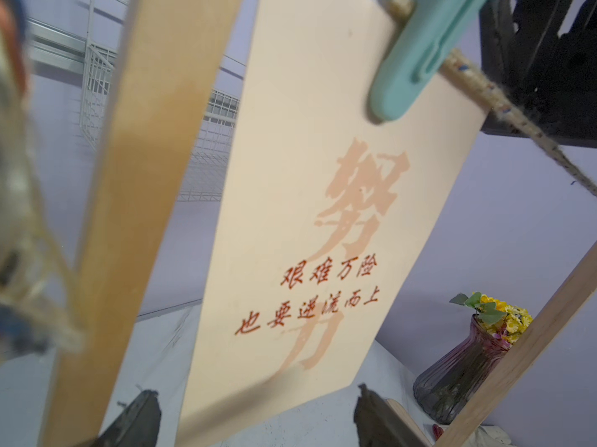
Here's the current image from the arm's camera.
Input: Would a move to the left bring the gripper in line with the teal clothespin at column 436, row 23?
Output: Nope
Input: Distance the end effector must still advance to come level with the teal clothespin at column 436, row 23 (centimetres)? Digits only.
Output: 3.6
Input: Point the gripper at the teal clothespin at column 436, row 23: going by the camera picture, up or down?
Output: up
